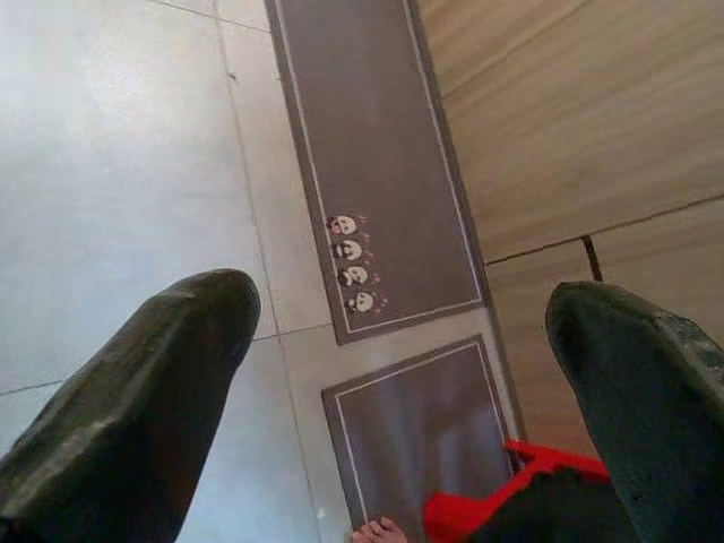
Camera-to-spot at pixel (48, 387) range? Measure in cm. 55.1
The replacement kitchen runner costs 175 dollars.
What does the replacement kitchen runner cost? The replacement kitchen runner costs 175 dollars.
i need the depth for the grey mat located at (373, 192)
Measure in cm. 90.3
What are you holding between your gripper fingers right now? Nothing, there is only empty space between my fingers.
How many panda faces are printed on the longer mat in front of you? There are four panda faces.
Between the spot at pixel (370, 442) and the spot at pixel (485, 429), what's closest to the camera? spot at pixel (370, 442)
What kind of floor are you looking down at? A pale tiled floor
